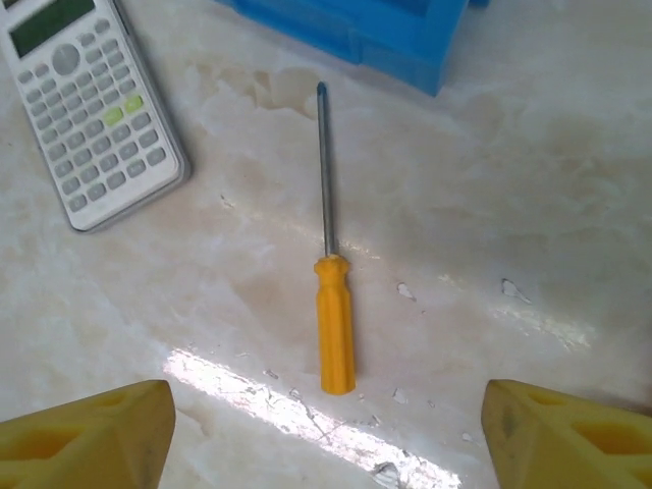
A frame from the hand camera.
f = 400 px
horizontal and vertical fingertip correction for the bin at (387,31) ... Right: 2.5 cm, up: 8.2 cm.
required lateral move for the calculator at (93,113) ... Left.
the screwdriver at (333,295) sideways distance from gripper ... Right: 0.4 cm.
